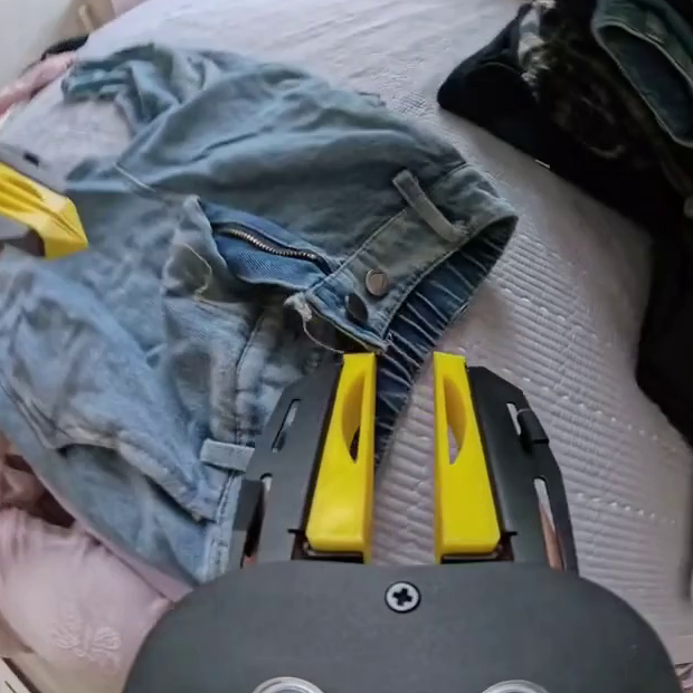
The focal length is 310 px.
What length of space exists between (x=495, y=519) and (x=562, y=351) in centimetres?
23.1

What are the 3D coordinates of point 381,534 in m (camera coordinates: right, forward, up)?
(0.019, 0.184, -0.123)

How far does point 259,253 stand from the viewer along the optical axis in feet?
0.70

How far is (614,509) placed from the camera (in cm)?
17.7

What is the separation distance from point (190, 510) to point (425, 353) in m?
0.19

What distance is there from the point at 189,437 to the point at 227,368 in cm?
5.3

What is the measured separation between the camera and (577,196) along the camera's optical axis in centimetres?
29.7

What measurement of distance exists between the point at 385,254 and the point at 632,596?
376 mm

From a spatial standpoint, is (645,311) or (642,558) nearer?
(642,558)

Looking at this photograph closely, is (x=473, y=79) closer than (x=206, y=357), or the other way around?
(x=206, y=357)

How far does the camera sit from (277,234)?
223 millimetres

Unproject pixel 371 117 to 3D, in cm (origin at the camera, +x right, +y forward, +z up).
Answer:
(1.3, 21.4, 18.2)

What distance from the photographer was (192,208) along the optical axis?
0.687 feet

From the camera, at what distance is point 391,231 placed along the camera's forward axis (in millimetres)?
229

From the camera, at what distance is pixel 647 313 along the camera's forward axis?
233mm

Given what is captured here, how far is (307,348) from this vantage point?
210 millimetres

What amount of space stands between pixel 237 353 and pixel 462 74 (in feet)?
1.36

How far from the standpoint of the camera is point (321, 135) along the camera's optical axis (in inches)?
8.87

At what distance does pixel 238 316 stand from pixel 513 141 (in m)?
0.39

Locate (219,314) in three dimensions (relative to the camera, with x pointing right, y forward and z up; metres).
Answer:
(-0.086, 0.206, 0.021)
